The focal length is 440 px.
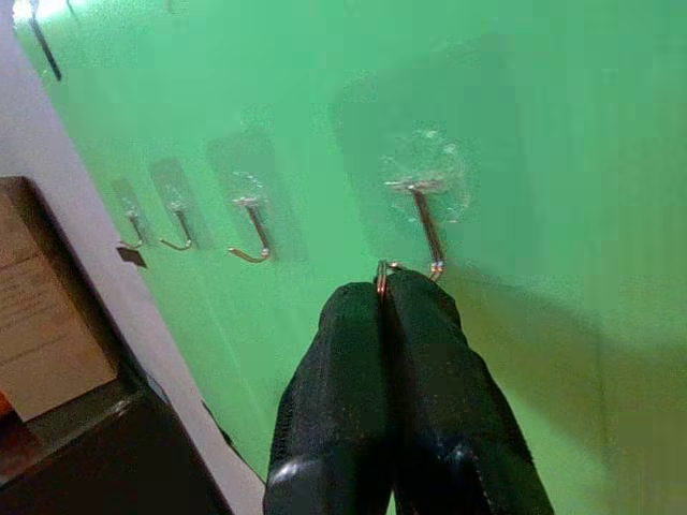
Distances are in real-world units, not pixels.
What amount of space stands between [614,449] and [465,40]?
9.5 centimetres

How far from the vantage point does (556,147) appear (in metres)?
0.080

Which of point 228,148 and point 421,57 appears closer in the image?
point 421,57

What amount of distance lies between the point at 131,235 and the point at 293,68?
303mm

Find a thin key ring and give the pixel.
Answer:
(380, 276)

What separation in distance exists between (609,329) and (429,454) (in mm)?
52

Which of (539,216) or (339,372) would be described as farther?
(539,216)

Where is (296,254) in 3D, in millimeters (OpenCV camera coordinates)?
(-17, 1, 166)

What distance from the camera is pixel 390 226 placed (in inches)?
4.71

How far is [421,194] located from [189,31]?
10.8 centimetres

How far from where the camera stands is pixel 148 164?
0.254 meters

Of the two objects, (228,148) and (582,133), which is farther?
(228,148)

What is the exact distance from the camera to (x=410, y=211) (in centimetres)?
11.2

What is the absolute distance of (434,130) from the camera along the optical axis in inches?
3.81

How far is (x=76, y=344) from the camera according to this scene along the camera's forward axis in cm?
78.8

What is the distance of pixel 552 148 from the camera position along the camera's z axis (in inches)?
3.17

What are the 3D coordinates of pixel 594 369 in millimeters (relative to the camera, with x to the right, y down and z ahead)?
(55, 26, 94)

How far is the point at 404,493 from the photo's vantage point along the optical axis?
6.4cm
